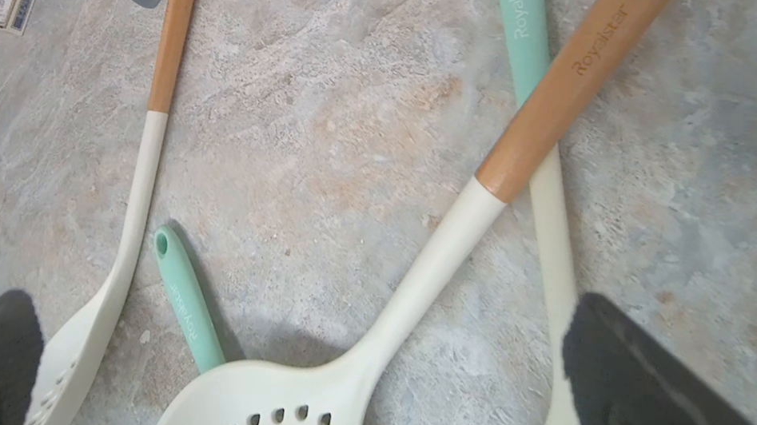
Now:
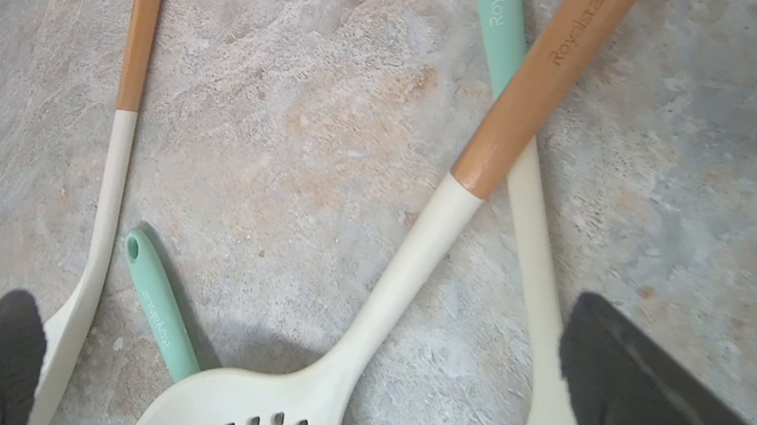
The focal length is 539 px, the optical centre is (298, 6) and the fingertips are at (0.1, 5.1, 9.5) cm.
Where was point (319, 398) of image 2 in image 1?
[342, 392]
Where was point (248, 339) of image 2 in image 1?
[273, 334]
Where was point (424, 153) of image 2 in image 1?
[448, 158]
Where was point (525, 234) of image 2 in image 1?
[546, 238]
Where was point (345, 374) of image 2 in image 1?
[368, 370]
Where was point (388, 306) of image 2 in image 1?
[411, 305]
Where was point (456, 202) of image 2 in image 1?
[479, 206]
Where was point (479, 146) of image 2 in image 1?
[502, 152]
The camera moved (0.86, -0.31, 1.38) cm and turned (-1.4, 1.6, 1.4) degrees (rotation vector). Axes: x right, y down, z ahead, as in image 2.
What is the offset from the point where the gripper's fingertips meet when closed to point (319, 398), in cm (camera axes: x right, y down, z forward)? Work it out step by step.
In image 1: (342, 392)
Lens distortion: small
Corrected for the turn = (342, 392) rotated by (1.4, -1.6, -1.4) degrees = (335, 371)
Shift in y = 371 - 398 = -27 px
Pixels from centre = 371 - 6 = 365 px
Depth = (focal length * move down - pixels from centre * move ahead) / shift = (539 * (-0.31) - 365 * 1.38) / (-27) = (-167.09 - 503.7) / (-27) = -670.79 / (-27) = 24.8 cm
Right of the camera: about 1.0 cm
Down from the camera: about 16.7 cm
Offset = (right, down, depth) - fingertips = (1.0, 16.7, 24.8) - (0.1, 5.1, 9.5) = (0.9, 11.6, 15.3) cm
Would closing now pinch that exact spot? no
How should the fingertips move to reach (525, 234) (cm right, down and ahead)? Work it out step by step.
In image 1: (546, 238)
Lens distortion: small
Corrected for the turn = (546, 238) rotated by (1.4, -1.6, -1.4) degrees = (531, 214)
Shift in y = 214 - 234 = -20 px
Pixels from centre = 214 - 6 = 208 px
Depth = (focal length * move down - pixels from centre * move ahead) / shift = (539 * (-0.31) - 208 * 1.38) / (-20) = (-167.09 - 287.04) / (-20) = -454.13 / (-20) = 22.7 cm
Right of the camera: about 9.6 cm
Down from the camera: about 8.9 cm
Offset = (right, down, depth) - fingertips = (9.6, 8.9, 22.7) - (0.1, 5.1, 9.5) = (9.5, 3.8, 13.2) cm
Would closing now pinch that exact spot? no
